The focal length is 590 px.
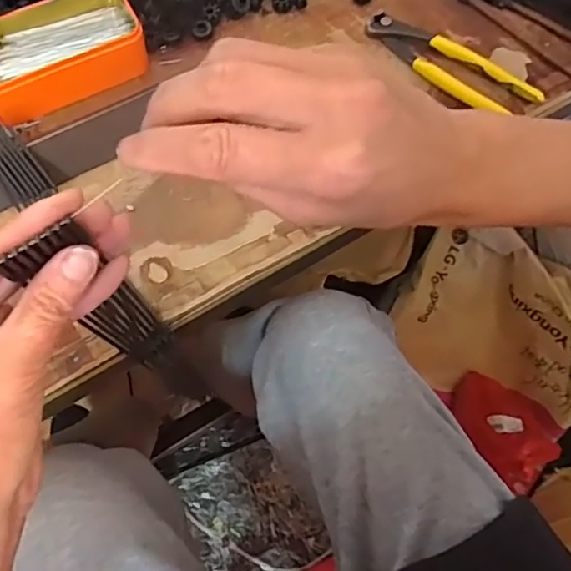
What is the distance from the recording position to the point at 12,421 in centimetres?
22.7

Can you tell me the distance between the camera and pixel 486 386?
1.09 m

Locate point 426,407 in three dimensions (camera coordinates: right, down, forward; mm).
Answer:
(116, 100, 507)

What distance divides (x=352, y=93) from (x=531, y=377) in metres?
0.97

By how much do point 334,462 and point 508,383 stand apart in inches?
28.05

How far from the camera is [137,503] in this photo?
0.47 meters

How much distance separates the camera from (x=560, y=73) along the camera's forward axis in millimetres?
527

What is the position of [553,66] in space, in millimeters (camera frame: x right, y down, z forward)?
(233, -192, 530)

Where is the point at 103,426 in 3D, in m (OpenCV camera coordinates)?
(-0.250, 0.193, 0.812)

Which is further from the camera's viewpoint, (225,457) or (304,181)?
(225,457)

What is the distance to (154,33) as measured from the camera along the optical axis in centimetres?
52.1

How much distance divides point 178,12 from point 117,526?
1.427ft

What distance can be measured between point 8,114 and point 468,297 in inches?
32.18

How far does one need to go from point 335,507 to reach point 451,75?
1.259ft

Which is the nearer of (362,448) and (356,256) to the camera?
(362,448)

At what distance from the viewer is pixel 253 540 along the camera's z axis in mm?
1068

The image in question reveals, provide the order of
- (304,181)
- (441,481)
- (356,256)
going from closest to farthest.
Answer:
(304,181) → (441,481) → (356,256)

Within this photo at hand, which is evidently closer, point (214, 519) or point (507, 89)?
point (507, 89)

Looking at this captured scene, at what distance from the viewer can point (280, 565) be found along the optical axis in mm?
1056

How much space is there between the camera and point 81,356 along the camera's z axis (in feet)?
1.40

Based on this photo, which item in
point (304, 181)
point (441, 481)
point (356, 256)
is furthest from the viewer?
point (356, 256)

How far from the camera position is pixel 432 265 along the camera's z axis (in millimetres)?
1009

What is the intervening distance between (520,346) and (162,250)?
782 mm
